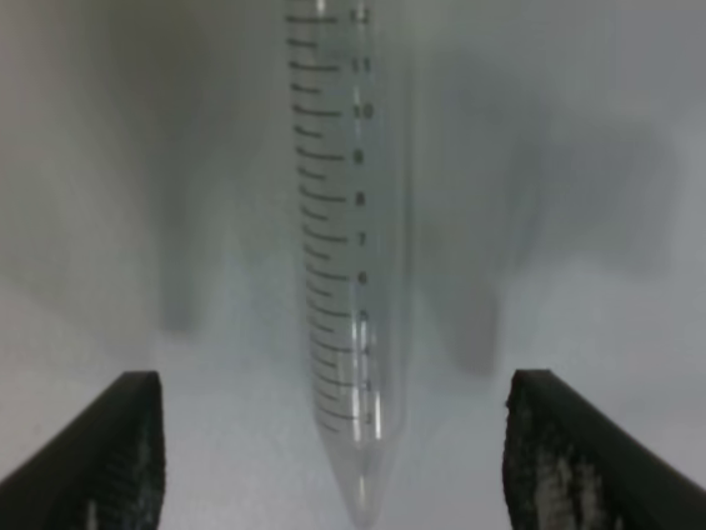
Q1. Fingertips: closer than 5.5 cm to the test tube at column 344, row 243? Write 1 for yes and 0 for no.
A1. 1

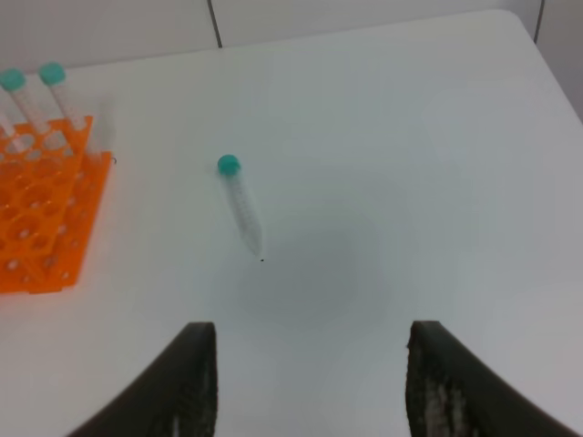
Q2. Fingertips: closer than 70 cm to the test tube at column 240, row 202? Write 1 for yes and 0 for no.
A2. 1

